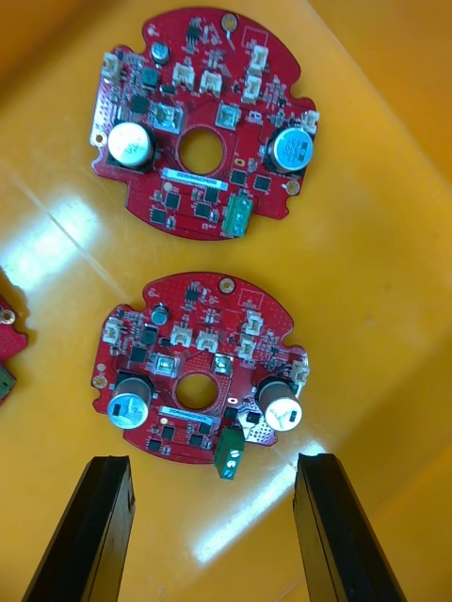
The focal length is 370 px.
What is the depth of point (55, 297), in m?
0.16
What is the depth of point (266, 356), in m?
0.16
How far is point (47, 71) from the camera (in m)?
0.15
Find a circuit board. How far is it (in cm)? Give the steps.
Location: (240, 82)
Edges: (95, 105), (312, 141)
Size in pixels = √((312 − 95)² + (141 − 105)²) = 220 px
True size ≈ 8.8 cm
Depth = focal length × true size / size in pixels = 370 × 8.8 / 220 = 14.8 cm
